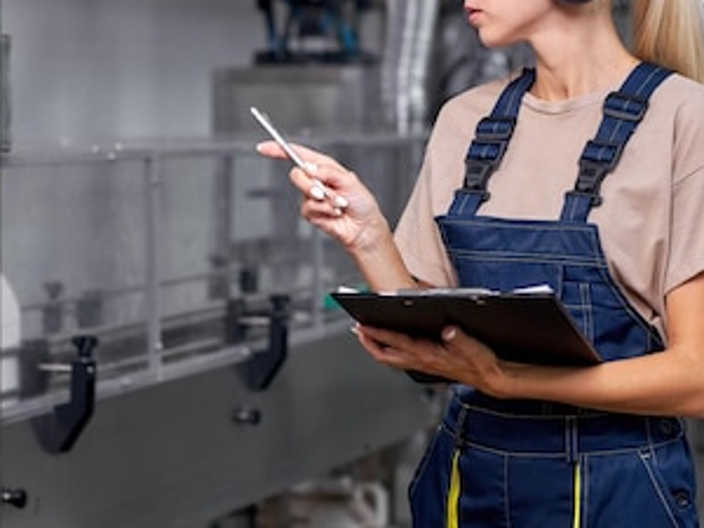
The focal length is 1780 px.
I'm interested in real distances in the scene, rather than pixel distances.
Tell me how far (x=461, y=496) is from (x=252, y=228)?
1.50 m

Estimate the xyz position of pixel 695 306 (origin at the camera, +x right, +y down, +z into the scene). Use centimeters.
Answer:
(26, 3, 138)

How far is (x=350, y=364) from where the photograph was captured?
10.1 feet

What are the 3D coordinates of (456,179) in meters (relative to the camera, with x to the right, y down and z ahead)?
(0.09, -0.07, 1.51)

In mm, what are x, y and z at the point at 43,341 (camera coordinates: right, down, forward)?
(-389, 98, 2229)

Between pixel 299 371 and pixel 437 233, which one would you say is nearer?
pixel 437 233

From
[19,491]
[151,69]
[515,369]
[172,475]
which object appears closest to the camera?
[515,369]

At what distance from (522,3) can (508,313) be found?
29 cm

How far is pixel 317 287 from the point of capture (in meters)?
3.05

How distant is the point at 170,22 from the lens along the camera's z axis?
6801 millimetres

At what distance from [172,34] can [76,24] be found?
83 cm

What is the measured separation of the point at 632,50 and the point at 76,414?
0.90 meters

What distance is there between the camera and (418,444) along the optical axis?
435 centimetres

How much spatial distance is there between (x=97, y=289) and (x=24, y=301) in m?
0.19

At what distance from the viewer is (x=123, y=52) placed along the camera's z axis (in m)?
6.41

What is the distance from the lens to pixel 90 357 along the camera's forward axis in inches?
83.9

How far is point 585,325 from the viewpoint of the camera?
141 cm

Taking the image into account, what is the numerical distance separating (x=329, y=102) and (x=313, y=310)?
1.60m

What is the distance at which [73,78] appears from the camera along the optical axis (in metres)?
6.02

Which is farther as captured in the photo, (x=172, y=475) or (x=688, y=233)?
(x=172, y=475)

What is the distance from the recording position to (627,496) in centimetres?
141

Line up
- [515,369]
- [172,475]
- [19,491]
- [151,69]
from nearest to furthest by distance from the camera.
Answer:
[515,369]
[19,491]
[172,475]
[151,69]

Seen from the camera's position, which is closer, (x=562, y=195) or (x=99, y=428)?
(x=562, y=195)
